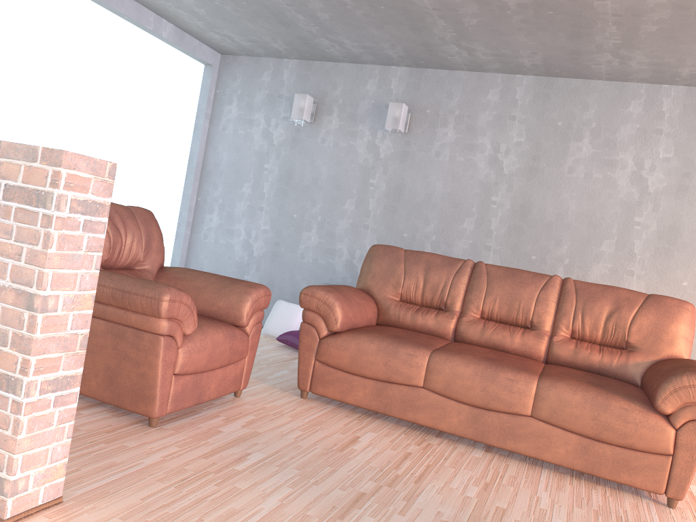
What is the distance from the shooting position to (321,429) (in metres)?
2.99

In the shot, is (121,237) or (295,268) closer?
(121,237)

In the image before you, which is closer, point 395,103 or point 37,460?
point 37,460

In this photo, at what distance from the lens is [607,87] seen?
4529 mm

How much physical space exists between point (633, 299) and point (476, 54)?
2.11 meters

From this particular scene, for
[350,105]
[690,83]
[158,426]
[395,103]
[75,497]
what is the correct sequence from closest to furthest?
1. [75,497]
2. [158,426]
3. [690,83]
4. [395,103]
5. [350,105]

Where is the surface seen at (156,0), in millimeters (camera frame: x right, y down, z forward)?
(-1452, -1978, 4574)

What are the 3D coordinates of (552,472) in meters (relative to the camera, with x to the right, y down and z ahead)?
(1.01, 1.05, 2.98)

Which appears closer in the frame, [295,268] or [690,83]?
[690,83]

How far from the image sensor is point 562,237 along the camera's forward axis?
4615 mm

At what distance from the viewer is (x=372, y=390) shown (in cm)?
330

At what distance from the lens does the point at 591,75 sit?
448cm

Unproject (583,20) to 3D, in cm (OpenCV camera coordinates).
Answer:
(139, -142, 355)

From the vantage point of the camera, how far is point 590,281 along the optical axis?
453 centimetres

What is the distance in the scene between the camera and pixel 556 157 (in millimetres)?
4646

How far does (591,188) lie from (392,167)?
62.6 inches

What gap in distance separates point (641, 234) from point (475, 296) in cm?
154

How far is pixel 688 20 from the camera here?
10.9ft

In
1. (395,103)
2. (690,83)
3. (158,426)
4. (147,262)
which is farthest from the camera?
(395,103)

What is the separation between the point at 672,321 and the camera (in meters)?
3.44

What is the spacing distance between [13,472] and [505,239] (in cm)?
385

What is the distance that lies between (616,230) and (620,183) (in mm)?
350

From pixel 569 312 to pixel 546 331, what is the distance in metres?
0.17
